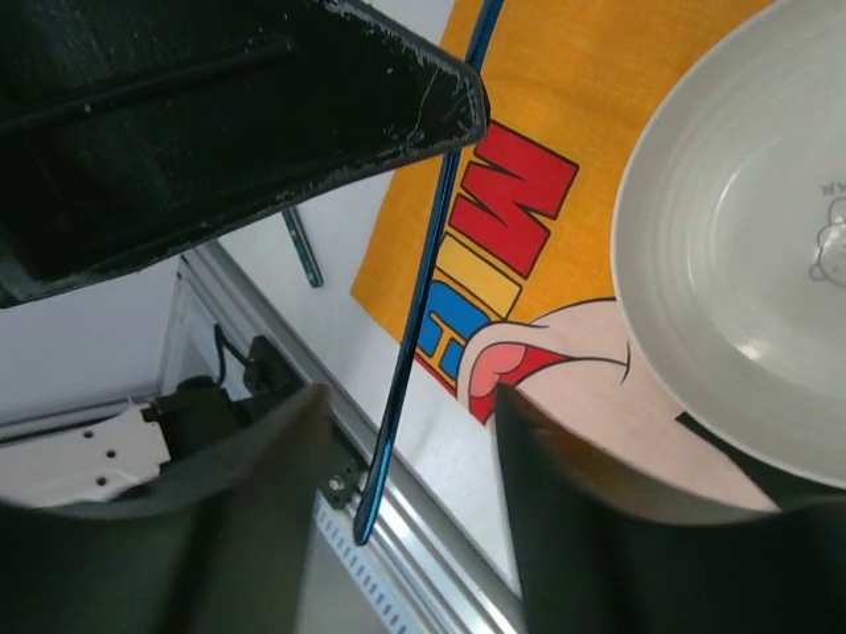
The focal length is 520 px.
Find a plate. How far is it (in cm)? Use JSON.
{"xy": [730, 247], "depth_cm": 24.2}
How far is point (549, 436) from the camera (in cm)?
10.3
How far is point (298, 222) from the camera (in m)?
0.49
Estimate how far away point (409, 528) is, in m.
0.43
